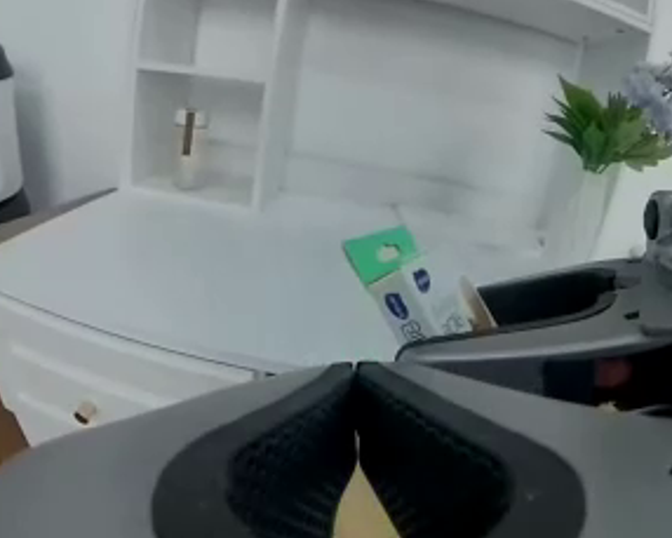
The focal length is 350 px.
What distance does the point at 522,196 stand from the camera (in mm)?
849

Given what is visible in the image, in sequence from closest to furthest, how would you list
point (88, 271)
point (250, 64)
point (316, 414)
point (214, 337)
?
point (316, 414) < point (214, 337) < point (88, 271) < point (250, 64)

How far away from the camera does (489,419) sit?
78 mm

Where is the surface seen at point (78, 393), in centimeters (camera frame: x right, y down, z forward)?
(-30.1, 15.8, 37.2)

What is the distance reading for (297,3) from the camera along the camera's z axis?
0.545 metres

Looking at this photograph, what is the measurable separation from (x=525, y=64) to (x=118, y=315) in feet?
3.090

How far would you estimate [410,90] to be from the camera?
2.454 feet

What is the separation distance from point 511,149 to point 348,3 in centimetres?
53.5

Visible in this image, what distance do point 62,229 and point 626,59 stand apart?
1.087 m

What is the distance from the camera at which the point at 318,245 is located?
1.913 feet

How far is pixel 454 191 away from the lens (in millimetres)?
846

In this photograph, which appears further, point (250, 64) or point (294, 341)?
point (250, 64)

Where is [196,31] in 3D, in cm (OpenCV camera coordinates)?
(-34.5, -55.6, 69.7)

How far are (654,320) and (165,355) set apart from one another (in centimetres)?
36.6

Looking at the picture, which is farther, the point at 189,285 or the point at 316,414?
the point at 189,285

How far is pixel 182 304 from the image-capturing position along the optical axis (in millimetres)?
386

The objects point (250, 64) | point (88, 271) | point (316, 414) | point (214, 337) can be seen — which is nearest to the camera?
point (316, 414)

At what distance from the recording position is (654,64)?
0.334 m

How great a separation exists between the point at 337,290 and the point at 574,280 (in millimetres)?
325

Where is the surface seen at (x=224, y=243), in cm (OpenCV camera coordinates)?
(-17.1, -3.7, 53.3)

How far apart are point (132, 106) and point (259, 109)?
0.312 m

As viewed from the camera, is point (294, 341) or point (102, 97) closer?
point (294, 341)

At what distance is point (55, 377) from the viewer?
365 mm
